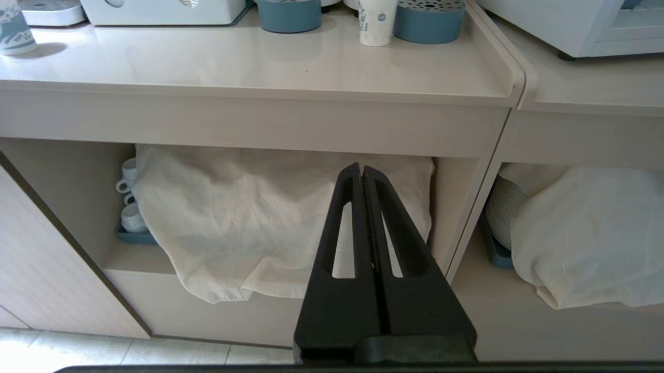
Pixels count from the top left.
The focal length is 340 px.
[request] How far back from the lens is the spot at (173,280) (centimetres)?
[reply] About 82.0 centimeters.
[request] How far away from the viewer does the spot at (211,161) sit (centimetres)?
[reply] Depth: 80.6 centimeters.
[request] Camera distance of the spot at (509,127) (centimetres)?
[reply] That's 46.4 centimeters.
[request] what is distance of the spot at (123,27) to the camera
In centimetres, please.
[reply] Depth: 65.1 centimeters.
[request] How much deeper does the spot at (286,163) sit in the image than the spot at (136,88) (centimetres)?
[reply] About 31.0 centimeters.
[request] Estimate the camera's range to the spot at (472,110). In centimetres, please.
[reply] The camera is 44.9 centimeters from the spot at (472,110).
[request] Find the real distance, not the image one, between the spot at (211,161) and the spot at (136,88). In centimetres, please.
[reply] 35.0 centimeters
[request] Work out how far the spot at (286,163) is from the spot at (509,127). In centimetres, please.
[reply] The distance is about 46.8 centimeters.
